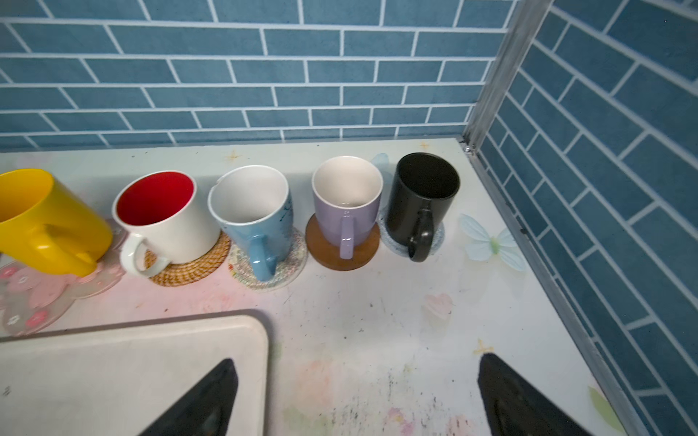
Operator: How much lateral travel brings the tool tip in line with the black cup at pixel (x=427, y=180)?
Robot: 0.11 m right
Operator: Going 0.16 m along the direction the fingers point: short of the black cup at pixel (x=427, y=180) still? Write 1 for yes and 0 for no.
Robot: 1
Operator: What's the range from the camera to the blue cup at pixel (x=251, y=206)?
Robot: Around 0.32 m
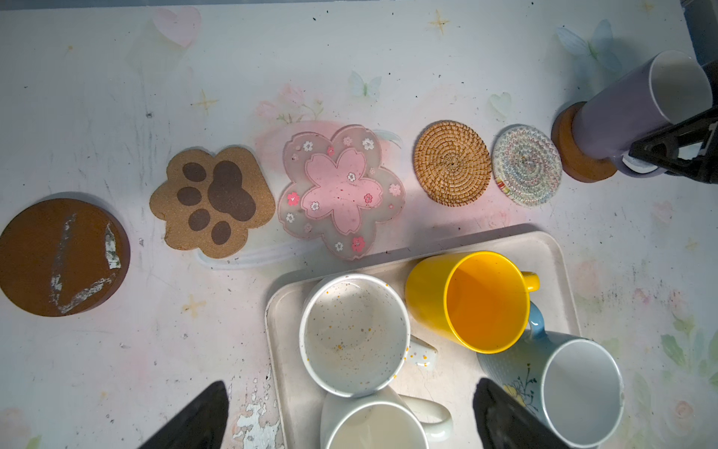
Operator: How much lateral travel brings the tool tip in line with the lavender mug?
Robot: 0.31 m right
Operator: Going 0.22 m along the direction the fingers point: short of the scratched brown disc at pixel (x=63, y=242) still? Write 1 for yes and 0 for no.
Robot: 0
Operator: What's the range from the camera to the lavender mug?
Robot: Around 0.27 m
